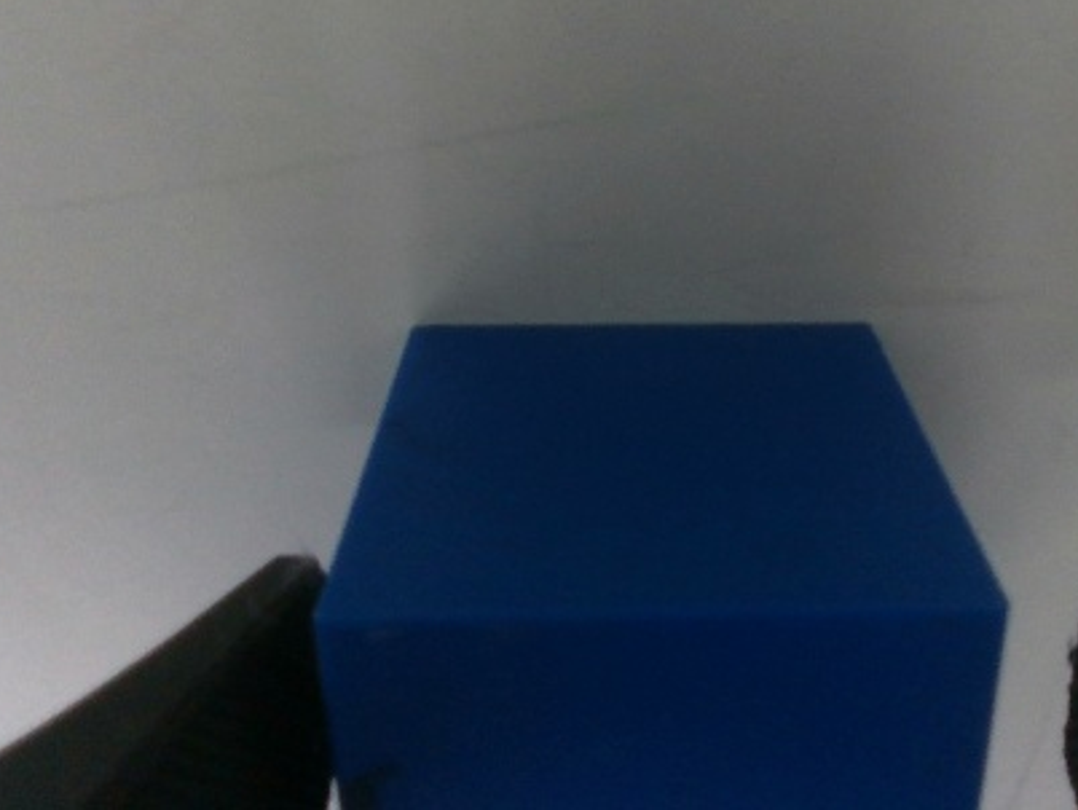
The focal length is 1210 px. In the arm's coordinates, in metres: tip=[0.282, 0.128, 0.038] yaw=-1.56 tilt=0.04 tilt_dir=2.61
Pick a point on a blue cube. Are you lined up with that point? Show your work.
Blue cube: pixel (658, 556)
Where the gripper would land: (711, 647)
Offset right in the image ≈ -0.006 m
Offset up in the image ≈ 0.017 m
Image right, in the arm's axes = (cos(yaw), sin(yaw)) = (cos(-1.56), sin(-1.56)) = (0.011, -1.000)
Image up, in the arm's axes = (-sin(yaw), cos(yaw)) = (1.000, 0.011)
Move = offset right * image right + offset up * image up = -0.006 * (0.011, -1.000) + 0.017 * (1.000, 0.011) = (0.017, 0.006) m
New position = tip + move = (0.282, 0.128) + (0.017, 0.006) = (0.299, 0.134) m
Distance to move = sqrt(0.017^2 + 0.006^2) = 0.018 m
Lined up (within 0.02 m)? 0.018 < 0.02, so yes
